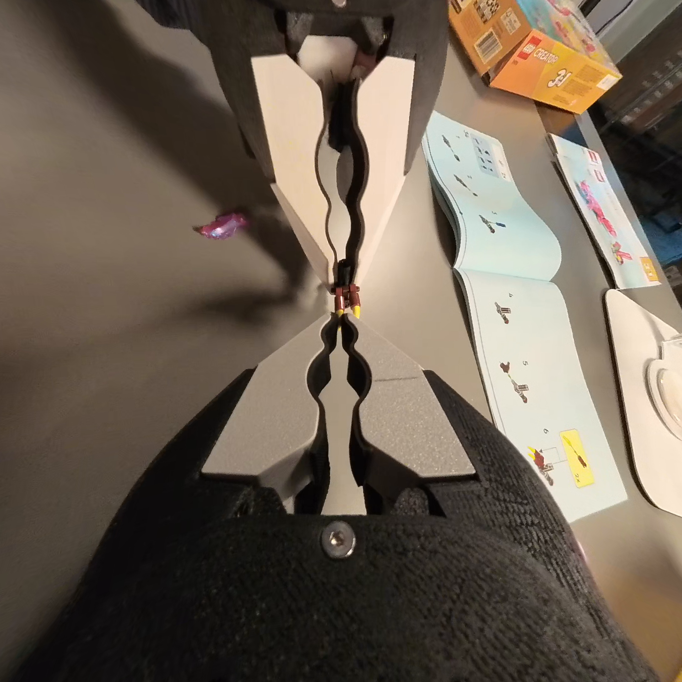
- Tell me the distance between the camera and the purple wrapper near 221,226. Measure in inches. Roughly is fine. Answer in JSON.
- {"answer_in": 6}
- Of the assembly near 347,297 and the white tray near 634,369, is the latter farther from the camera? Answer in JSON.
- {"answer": true}
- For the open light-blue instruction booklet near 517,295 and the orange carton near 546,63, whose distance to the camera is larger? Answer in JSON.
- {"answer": "orange carton"}
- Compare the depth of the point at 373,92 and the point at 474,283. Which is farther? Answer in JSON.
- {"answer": "point at 474,283"}
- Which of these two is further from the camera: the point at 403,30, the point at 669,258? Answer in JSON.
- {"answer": "point at 669,258"}
